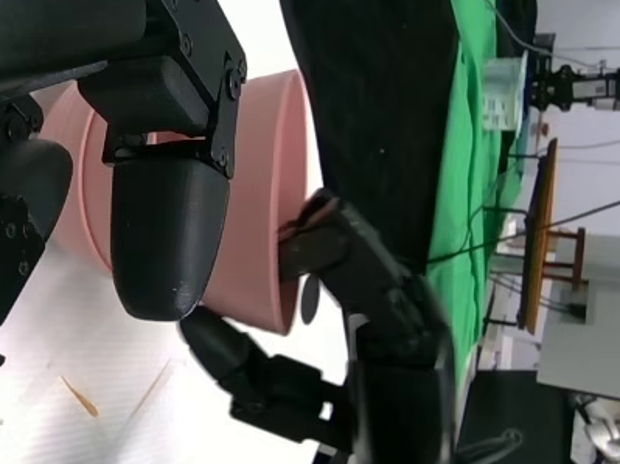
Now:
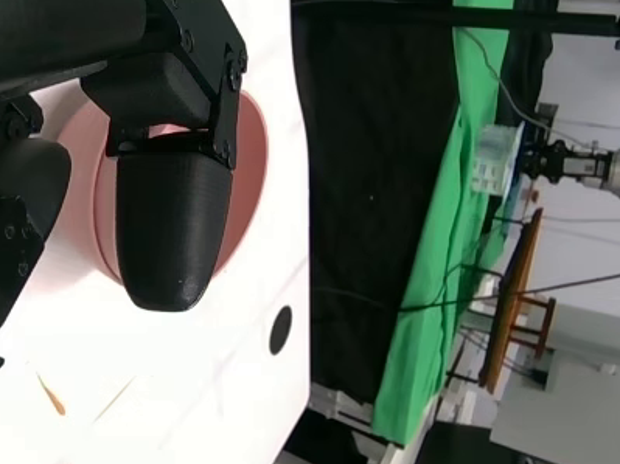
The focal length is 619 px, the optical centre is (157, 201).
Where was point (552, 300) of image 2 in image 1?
[581, 229]
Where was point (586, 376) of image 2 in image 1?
out of view
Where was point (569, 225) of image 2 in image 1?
[585, 152]
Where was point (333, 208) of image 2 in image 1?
[344, 168]
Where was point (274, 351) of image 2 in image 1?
[306, 320]
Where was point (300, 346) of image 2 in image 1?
[332, 313]
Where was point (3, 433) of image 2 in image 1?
[35, 445]
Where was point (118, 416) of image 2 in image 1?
[155, 410]
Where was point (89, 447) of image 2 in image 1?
[129, 447]
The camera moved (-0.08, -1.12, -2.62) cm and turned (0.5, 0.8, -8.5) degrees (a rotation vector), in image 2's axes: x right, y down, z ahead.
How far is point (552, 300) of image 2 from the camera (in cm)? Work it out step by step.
In image 1: (581, 229)
Lens distortion: small
Without the rotation = (581, 229) rotated by (-0.5, -0.8, 8.5) degrees = (560, 295)
Parallax in x = 560 − 552 = 8 px, too small to triangulate
Estimated depth ≈ 121.5 cm
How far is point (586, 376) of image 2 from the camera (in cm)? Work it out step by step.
In image 1: out of view, so can't triangulate
Estimated depth ≈ 151.4 cm
